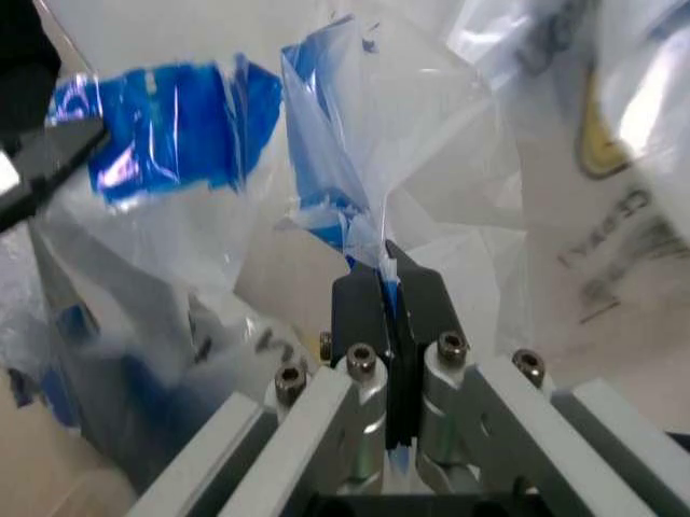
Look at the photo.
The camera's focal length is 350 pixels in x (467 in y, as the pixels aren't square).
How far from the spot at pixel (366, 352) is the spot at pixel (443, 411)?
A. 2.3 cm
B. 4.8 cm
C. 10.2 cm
A. 2.3 cm
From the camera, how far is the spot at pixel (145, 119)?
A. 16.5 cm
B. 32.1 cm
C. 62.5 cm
A. 16.5 cm
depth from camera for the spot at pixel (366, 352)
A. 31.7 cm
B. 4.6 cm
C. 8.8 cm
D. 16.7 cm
C. 8.8 cm
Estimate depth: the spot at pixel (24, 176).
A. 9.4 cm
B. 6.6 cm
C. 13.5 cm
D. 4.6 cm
C. 13.5 cm
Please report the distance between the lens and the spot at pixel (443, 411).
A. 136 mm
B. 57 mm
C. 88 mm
C. 88 mm
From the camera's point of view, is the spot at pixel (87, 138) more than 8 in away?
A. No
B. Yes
A. No
